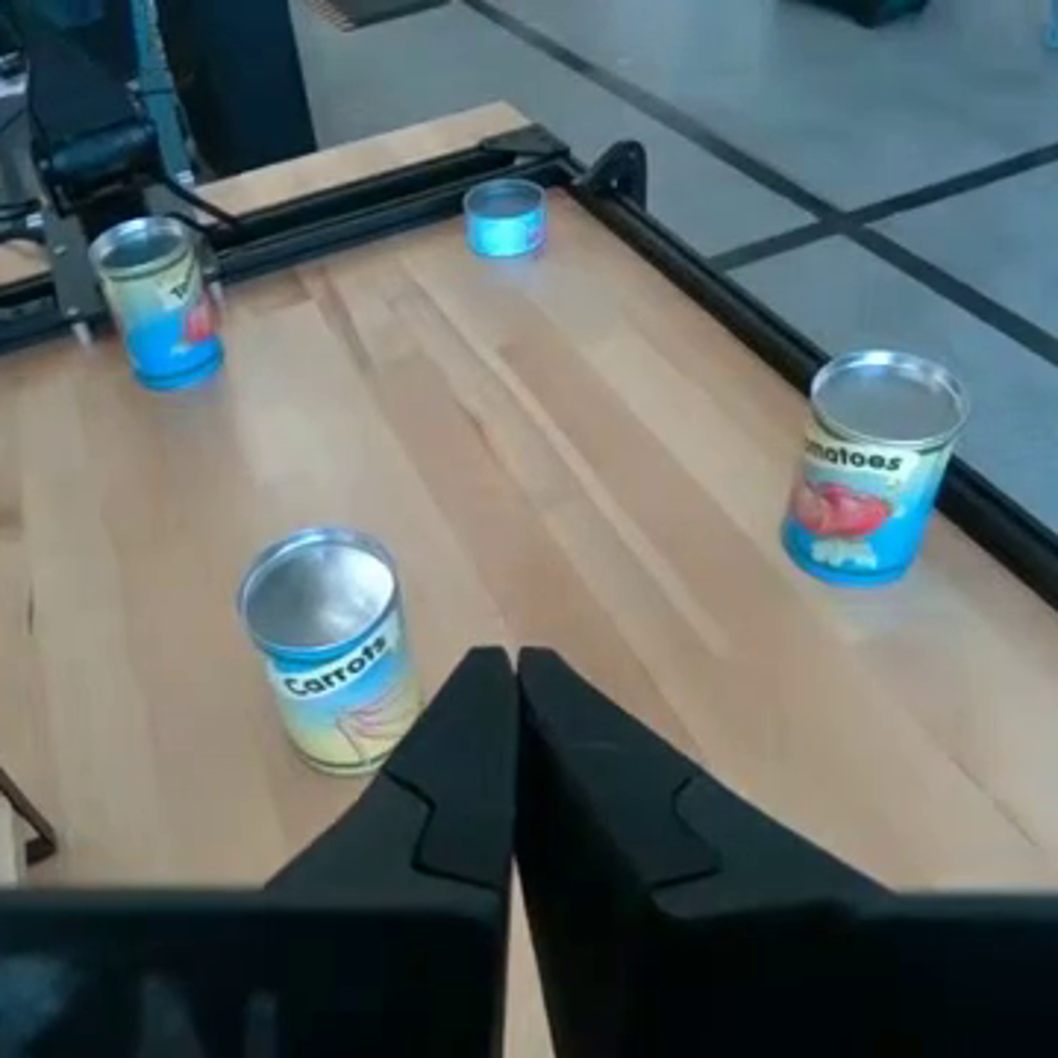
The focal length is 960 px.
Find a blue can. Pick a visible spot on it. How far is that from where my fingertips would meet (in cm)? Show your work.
Where the fingertips would meet: at (523, 691), depth ≈ 10.9 cm
Blue can: at (151, 251), depth ≈ 62.7 cm
Ahead = object depth − fingertip depth = 62.7 − 10.9 = 51.8 cm
Right of the fingertips ≈ -19.5 cm
Down from the fingertips ≈ -20.2 cm
Distance = √(ahead² + right² + down²) = √(51.8² + (-19.5)² + (-20.2)²) = 58.9 cm
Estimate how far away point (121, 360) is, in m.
0.71
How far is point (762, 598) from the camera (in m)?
0.49
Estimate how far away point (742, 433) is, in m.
0.58
